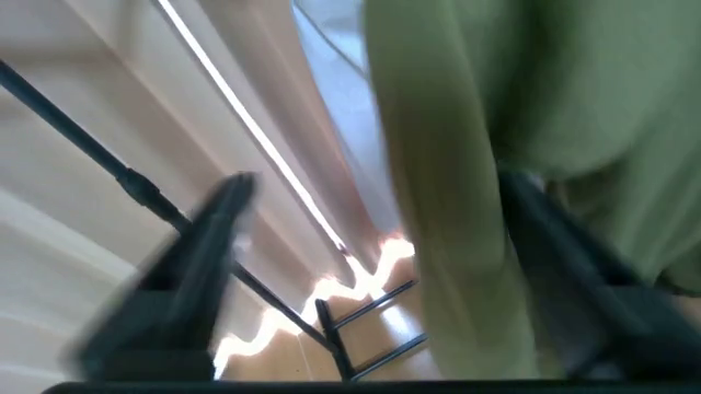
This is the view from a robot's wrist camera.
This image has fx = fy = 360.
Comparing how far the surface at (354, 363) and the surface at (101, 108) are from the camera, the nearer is the surface at (101, 108).
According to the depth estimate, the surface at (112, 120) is 59.7 cm from the camera.
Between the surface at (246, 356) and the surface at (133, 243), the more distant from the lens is the surface at (246, 356).
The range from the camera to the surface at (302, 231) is 96.8 cm.
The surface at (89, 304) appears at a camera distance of 86.4 cm.
